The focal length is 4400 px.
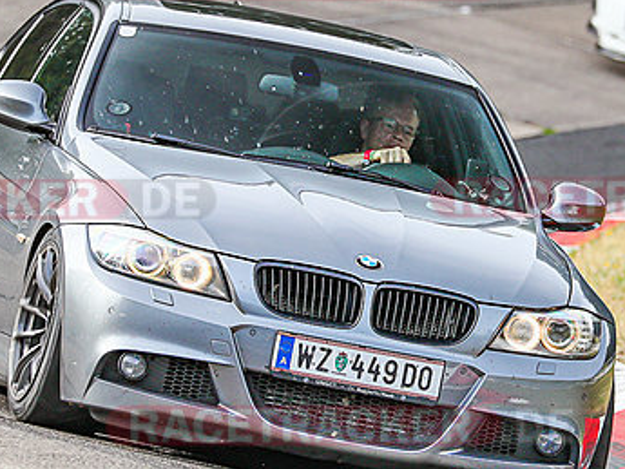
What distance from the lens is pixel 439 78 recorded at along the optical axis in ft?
56.8

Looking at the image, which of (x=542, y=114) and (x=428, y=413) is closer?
(x=428, y=413)

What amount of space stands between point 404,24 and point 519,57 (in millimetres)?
1266

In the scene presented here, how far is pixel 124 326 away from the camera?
45.4ft

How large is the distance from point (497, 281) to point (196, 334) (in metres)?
1.29

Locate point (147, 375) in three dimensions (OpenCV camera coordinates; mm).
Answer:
(-520, 446, 13893)

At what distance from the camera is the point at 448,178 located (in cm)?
1656

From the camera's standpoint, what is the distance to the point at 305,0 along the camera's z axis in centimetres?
3669

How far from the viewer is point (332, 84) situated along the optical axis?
54.5ft

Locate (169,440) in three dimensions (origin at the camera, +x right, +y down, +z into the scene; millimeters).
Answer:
(-464, 669, 14259)

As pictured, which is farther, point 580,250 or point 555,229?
point 580,250

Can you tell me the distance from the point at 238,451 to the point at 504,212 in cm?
154

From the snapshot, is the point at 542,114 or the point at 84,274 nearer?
the point at 84,274

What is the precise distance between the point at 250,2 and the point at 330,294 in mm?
21394

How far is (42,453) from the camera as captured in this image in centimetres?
1318

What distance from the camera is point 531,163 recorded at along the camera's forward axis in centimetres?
2879

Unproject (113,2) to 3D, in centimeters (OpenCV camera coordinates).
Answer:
(-79, -91, 1735)

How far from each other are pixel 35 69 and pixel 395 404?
4.06 metres

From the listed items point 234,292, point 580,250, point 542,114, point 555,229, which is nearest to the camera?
point 234,292

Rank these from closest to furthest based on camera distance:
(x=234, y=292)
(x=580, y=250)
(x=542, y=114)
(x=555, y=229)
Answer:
(x=234, y=292)
(x=555, y=229)
(x=580, y=250)
(x=542, y=114)

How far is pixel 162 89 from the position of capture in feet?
53.3

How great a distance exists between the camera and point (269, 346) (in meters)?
13.8

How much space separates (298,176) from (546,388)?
59.3 inches
